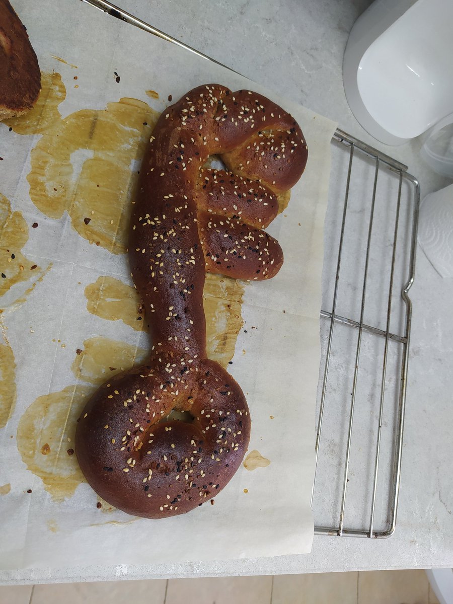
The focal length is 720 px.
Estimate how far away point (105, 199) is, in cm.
60.1
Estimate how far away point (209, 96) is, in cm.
61.7
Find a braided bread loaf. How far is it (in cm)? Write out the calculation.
Position in the image: (172, 302)
Endpoints: (142, 513), (235, 93)
Apparent size = sqrt((235 - 142)^2 + (513 - 93)^2) = 430 px
Physical size ≈ 35.0 cm
Distance = focal length * physical size / apparent size = 720 * 35.0 / 430 = 58.6 cm
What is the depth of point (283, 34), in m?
0.72
